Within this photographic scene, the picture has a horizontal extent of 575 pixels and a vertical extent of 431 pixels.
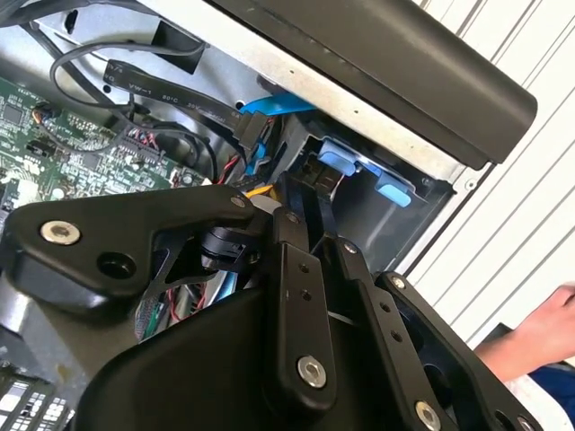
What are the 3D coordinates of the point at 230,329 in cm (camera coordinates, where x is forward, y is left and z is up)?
(7.6, 1.2, -2.5)

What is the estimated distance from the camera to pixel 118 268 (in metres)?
0.071

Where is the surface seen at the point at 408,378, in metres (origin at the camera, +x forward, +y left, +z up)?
(0.074, -0.026, -0.035)

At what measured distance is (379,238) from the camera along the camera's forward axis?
0.202 m

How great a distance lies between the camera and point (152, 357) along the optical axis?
0.062 metres

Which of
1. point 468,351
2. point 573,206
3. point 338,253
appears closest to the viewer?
point 468,351

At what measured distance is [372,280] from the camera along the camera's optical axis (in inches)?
4.43

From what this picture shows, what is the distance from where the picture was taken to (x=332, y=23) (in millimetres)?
119

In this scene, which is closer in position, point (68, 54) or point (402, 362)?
point (402, 362)

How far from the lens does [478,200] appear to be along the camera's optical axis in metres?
0.347

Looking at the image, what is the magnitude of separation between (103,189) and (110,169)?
1.9cm

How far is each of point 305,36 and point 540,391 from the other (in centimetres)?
68.8

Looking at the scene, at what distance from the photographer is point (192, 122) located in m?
0.282

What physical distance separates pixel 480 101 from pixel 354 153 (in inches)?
2.03

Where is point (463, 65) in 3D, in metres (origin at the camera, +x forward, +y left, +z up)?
(0.132, -0.066, 0.056)

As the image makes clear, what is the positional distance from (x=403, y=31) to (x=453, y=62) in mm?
23

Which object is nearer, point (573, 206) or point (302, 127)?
point (302, 127)

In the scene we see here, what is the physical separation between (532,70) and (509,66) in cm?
2.0

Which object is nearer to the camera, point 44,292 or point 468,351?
point 44,292

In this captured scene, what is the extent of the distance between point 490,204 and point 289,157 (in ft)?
0.916

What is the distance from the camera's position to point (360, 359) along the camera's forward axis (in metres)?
0.084

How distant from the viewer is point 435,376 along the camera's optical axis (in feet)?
0.312

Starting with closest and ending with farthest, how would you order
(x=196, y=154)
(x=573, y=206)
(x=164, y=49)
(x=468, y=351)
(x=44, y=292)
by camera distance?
(x=44, y=292) < (x=468, y=351) < (x=164, y=49) < (x=196, y=154) < (x=573, y=206)
